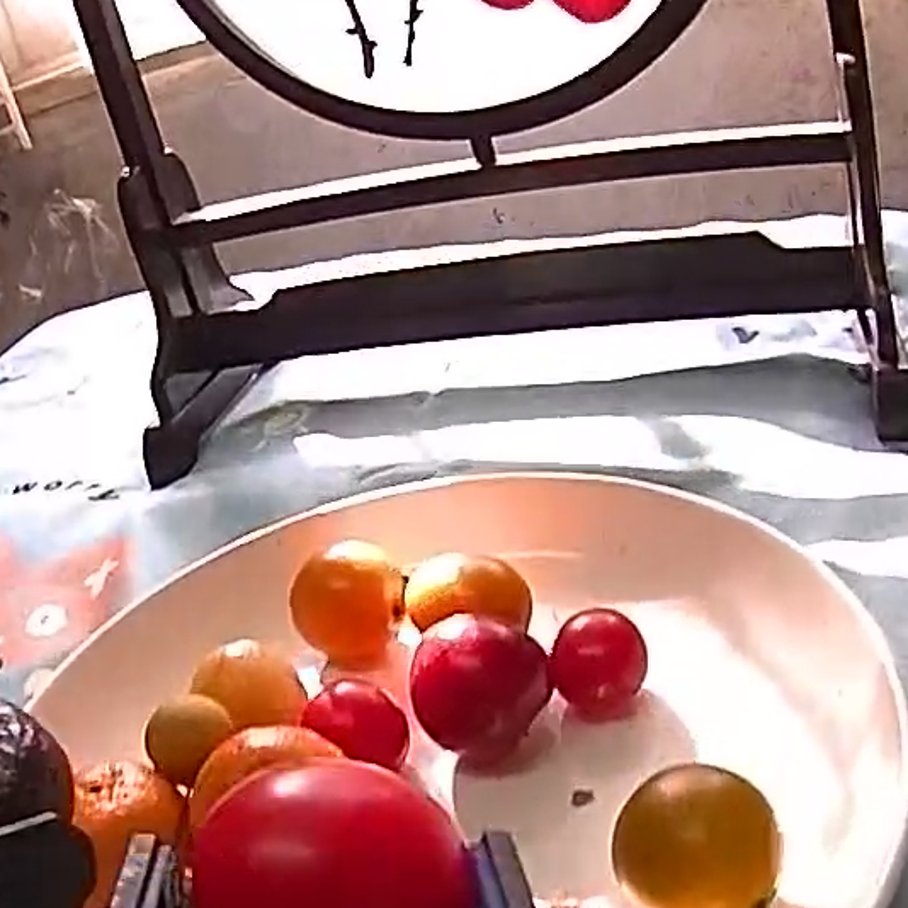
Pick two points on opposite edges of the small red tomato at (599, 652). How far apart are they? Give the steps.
Real size: about 3.1 cm
Edges: (599, 609), (599, 718)
Size in pixels = 718 - 609 = 109 px
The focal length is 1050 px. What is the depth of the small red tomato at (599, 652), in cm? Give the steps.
Depth = focal length * real size / size in pixels = 1050 * 3.1 / 109 = 29.9 cm
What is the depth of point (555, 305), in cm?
47.4
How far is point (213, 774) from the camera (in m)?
0.26
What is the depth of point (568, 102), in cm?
40.5
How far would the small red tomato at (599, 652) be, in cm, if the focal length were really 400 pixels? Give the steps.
Depth = focal length * real size / size in pixels = 400 * 3.1 / 109 = 11.4 cm
